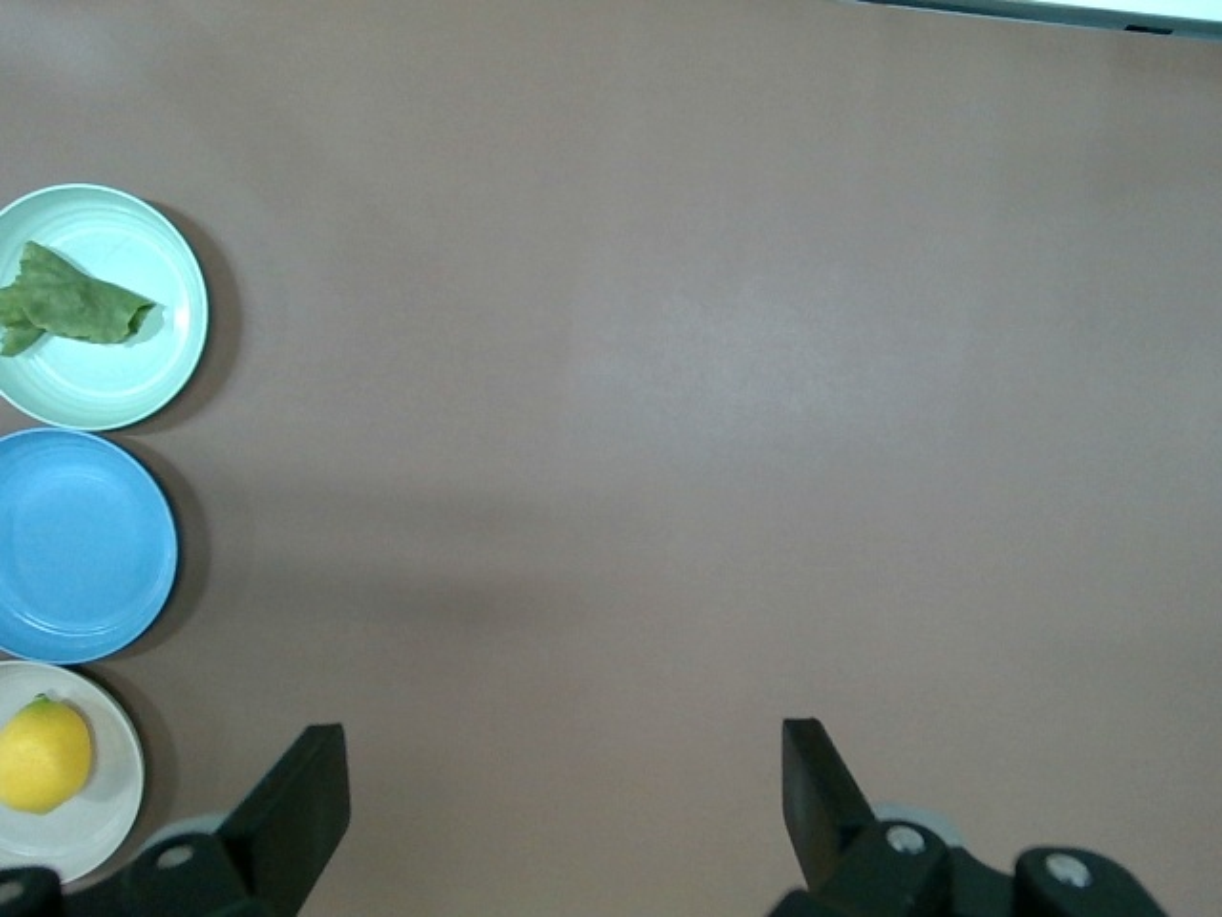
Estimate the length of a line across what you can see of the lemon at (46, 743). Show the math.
Physical size ~ 9.0 cm
Edge pixels: (46, 698), (46, 812)
Size in the image = 812 - 698 = 114 px
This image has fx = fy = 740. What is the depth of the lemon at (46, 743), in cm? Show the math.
Depth = focal length * physical size / size in the image = 740 * 9.0 / 114 = 58.4 cm
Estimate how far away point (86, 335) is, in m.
0.60
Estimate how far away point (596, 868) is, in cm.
64.8
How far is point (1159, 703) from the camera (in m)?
0.64
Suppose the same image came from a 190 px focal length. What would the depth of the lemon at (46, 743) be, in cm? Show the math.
Depth = focal length * physical size / size in the image = 190 * 9.0 / 114 = 15.0 cm
